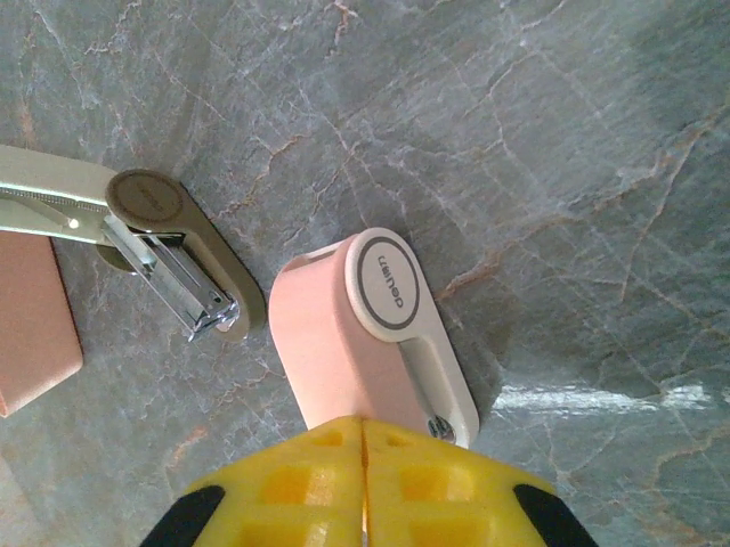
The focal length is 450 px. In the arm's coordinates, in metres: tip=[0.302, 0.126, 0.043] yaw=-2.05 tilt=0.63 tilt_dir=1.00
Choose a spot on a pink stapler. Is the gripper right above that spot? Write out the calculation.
Pink stapler: pixel (358, 331)
Spot straight below the gripper: (414, 393)
Gap right in the image ≈ -0.004 m
Gap up in the image ≈ 0.024 m
Image right, in the arm's axes = (cos(yaw), sin(yaw)) = (cos(-2.05), sin(-2.05)) = (-0.461, -0.887)
Image up, in the arm's axes = (-sin(yaw), cos(yaw)) = (0.887, -0.461)
Move = gap right × image right + gap up × image up = -0.004 × (-0.461, -0.887) + 0.024 × (0.887, -0.461) = (0.023, -0.008) m
New position = tip + move = (0.302, 0.126) + (0.023, -0.008) = (0.325, 0.118) m
Distance to move = √(0.023² + (-0.008)²) = 0.024 m
Lined up (within 0.02 m)? 0.024 ≥ 0.02, so no
